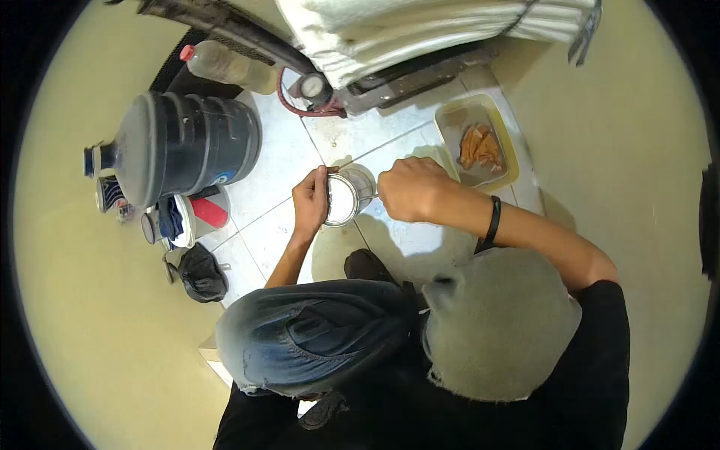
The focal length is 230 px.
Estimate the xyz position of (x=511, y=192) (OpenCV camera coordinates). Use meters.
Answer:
(0.358, -0.072, 0.486)

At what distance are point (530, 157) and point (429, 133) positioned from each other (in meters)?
0.263

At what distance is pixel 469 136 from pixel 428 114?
4.29 inches

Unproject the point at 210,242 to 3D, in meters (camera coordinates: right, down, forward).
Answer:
(-0.633, 0.084, 0.775)

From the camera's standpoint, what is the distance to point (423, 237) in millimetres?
562

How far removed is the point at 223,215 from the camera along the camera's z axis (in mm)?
670

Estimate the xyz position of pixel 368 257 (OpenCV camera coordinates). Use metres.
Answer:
(0.003, 0.090, 0.585)

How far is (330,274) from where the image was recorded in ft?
2.214

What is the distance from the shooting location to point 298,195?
42.8 centimetres

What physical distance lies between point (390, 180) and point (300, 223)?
21.3 centimetres

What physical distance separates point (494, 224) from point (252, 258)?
748mm

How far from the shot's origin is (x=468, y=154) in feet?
1.442

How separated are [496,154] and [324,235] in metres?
0.481

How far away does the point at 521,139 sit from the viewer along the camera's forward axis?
436 millimetres

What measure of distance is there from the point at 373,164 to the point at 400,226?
0.541 ft

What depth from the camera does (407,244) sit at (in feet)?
1.894

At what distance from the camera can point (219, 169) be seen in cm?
48.3

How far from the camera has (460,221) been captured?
0.775ft
